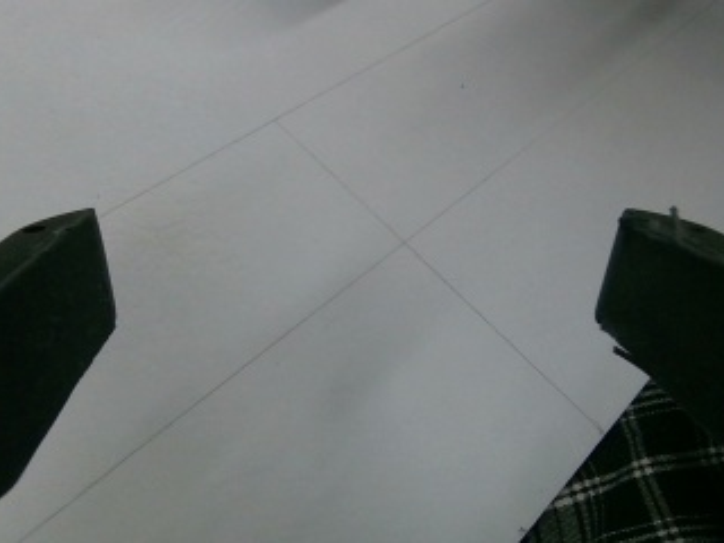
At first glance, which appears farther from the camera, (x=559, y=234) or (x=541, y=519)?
(x=559, y=234)

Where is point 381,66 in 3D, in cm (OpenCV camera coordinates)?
(1.0, -11.4, 27.4)

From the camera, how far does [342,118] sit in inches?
9.93

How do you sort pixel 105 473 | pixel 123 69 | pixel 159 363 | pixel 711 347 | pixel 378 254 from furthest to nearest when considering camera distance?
1. pixel 123 69
2. pixel 378 254
3. pixel 159 363
4. pixel 105 473
5. pixel 711 347

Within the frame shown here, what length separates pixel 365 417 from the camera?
0.183 meters

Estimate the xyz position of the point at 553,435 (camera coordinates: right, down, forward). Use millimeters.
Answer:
(72, 62, 191)

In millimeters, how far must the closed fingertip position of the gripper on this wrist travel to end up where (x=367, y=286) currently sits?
102

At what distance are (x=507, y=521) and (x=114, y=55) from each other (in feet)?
0.930

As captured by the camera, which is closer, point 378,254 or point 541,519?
point 541,519

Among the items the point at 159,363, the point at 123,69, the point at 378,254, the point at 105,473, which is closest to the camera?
the point at 105,473

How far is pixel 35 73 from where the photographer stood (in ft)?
0.782

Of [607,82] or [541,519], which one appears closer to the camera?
[541,519]

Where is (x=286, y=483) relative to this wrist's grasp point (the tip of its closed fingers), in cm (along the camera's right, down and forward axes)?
(-2.3, 7.8, 6.0)

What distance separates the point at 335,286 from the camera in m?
0.207

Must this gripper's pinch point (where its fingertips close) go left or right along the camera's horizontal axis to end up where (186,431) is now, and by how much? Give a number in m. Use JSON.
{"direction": "left", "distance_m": 0.059}

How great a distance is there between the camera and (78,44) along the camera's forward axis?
25.2 cm

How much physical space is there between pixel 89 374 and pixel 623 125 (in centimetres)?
28.8

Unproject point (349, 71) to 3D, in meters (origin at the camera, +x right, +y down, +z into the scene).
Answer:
(-0.007, -0.110, 0.269)

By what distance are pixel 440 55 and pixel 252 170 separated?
0.443 ft

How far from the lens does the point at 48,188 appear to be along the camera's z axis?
20.8 centimetres

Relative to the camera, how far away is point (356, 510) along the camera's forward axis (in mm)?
167

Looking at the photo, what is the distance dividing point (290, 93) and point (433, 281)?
0.412 feet

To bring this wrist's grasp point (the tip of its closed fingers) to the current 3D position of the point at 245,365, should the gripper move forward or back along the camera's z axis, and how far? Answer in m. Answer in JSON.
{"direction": "forward", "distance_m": 0.077}

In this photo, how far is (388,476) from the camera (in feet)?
0.571

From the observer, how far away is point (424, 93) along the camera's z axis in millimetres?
268

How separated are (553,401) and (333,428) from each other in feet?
0.285

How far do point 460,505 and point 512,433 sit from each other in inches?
1.33
